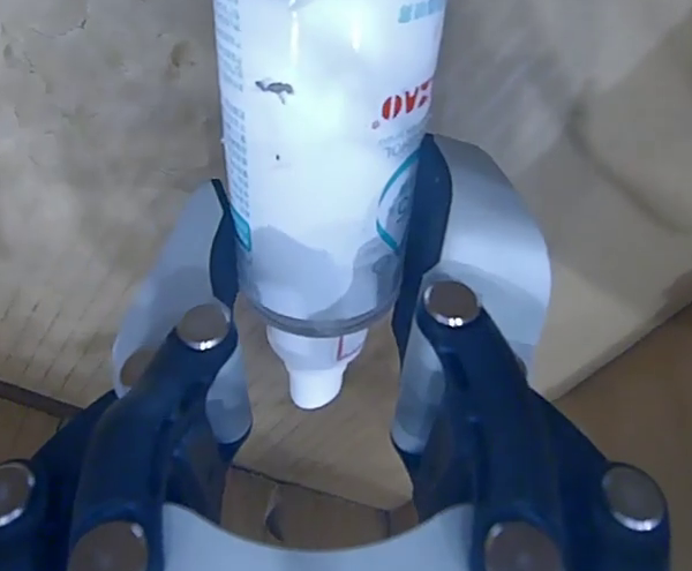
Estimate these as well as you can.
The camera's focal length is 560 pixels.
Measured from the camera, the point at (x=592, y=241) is 16.1 centimeters away.
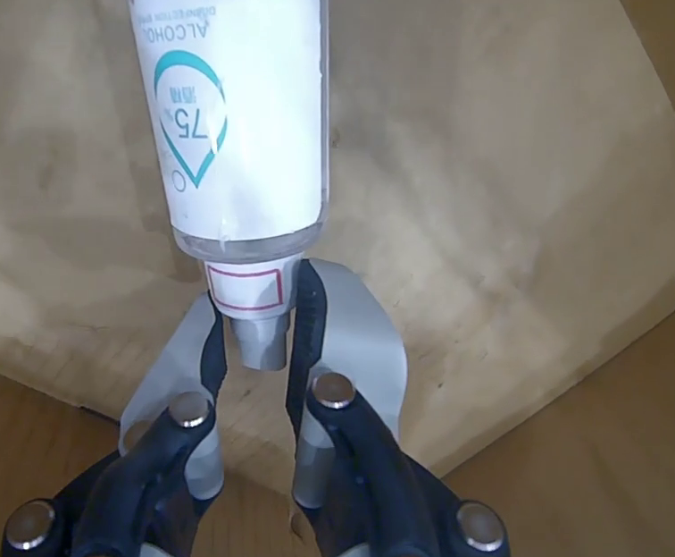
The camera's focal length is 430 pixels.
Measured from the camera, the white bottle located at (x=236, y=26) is 7.3 centimeters away.
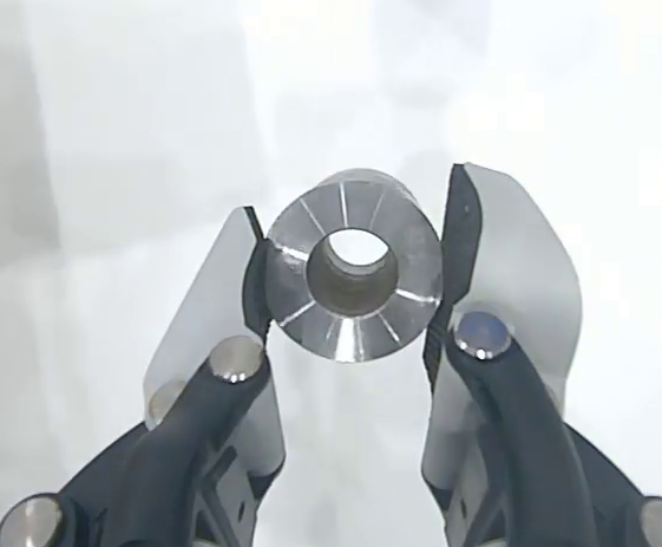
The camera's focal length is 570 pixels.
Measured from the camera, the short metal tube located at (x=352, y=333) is 11.0 centimeters away.
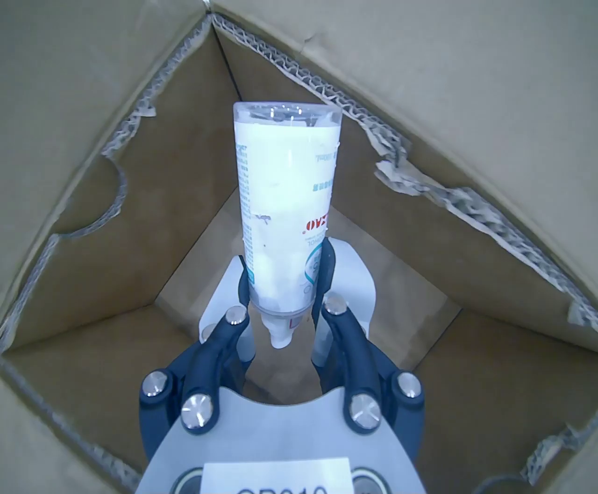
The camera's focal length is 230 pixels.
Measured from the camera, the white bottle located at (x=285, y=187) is 8.1 centimeters away.
